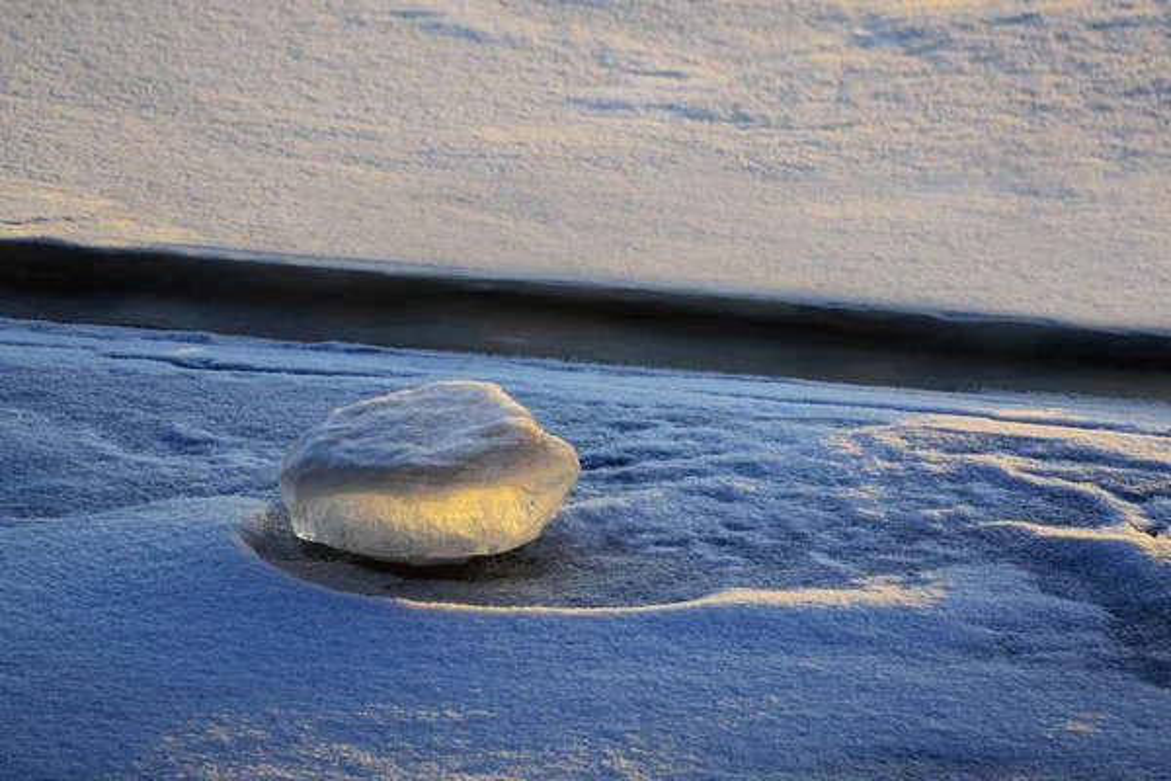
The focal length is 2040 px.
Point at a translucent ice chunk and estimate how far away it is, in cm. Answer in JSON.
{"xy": [426, 475], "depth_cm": 256.4}
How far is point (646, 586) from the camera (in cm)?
256.3
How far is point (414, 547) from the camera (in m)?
2.587
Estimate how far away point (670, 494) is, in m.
2.827
